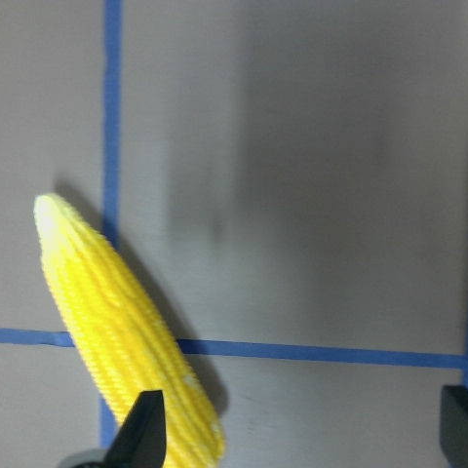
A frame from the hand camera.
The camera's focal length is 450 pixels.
Looking at this frame, how far are the fingertips from the corn at pixel column 124, row 331?
Answer: 132 mm.
